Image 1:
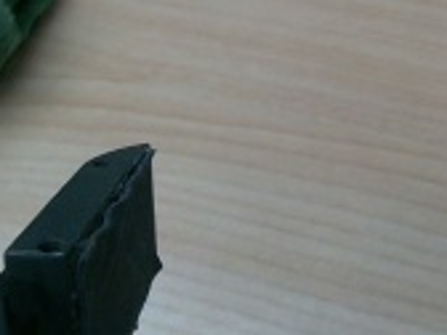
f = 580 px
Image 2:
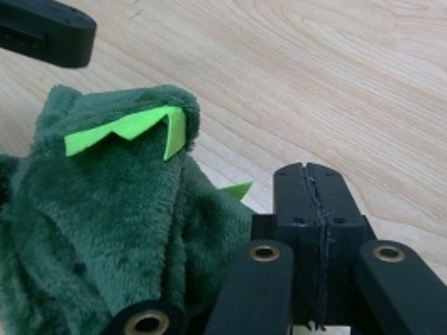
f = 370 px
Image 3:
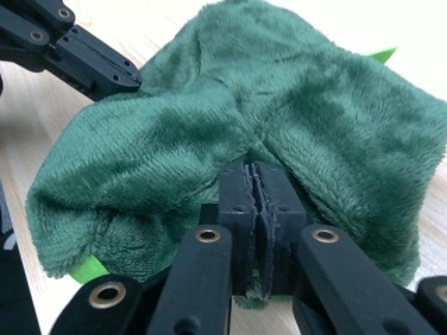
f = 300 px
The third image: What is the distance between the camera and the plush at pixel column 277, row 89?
About 0.106m

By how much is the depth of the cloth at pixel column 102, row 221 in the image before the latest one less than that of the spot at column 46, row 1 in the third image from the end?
0.140m

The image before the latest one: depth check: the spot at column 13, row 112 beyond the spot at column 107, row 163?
Yes

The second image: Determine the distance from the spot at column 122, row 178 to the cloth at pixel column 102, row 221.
About 0.011m

